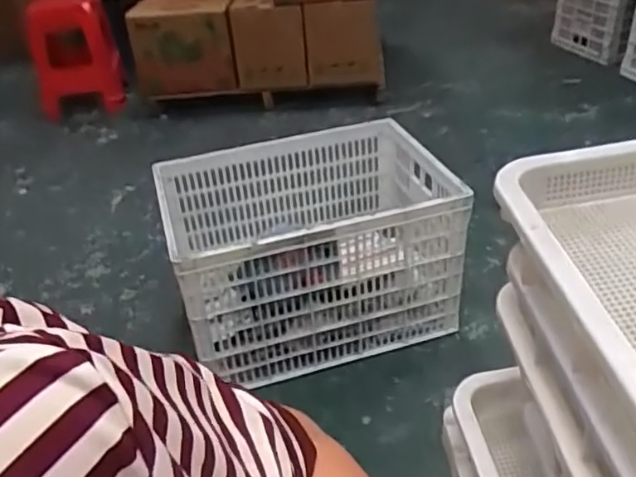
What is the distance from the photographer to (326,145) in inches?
63.68

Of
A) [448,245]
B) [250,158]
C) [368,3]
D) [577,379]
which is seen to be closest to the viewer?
[577,379]

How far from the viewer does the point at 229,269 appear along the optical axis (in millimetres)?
1237

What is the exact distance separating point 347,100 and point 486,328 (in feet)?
4.319

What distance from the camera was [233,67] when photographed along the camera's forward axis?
8.926 ft

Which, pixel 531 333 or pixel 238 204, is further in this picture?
pixel 238 204

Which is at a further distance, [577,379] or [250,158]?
[250,158]

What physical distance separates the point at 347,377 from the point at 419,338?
0.209 meters

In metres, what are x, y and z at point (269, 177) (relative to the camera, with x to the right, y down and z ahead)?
(-0.130, -0.161, 1.630)

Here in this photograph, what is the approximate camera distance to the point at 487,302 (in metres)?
1.599

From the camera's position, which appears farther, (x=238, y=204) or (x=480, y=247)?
(x=480, y=247)

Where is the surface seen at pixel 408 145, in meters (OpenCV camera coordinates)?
(0.229, -0.236, 1.559)

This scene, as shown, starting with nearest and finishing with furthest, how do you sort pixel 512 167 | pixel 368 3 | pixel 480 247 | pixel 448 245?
pixel 512 167 → pixel 448 245 → pixel 480 247 → pixel 368 3

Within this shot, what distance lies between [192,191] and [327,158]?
0.366m

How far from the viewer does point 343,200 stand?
173.9cm

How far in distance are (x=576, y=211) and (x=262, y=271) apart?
77.9 centimetres

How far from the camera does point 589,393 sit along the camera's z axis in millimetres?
444

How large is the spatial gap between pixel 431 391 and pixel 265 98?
5.119 ft

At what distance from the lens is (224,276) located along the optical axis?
125.5 cm

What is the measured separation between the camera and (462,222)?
1.349 meters

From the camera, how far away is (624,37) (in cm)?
257.5

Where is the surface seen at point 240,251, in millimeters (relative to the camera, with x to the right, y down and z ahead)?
(-151, 26, 1201)

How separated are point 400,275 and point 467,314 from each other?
25.2 cm
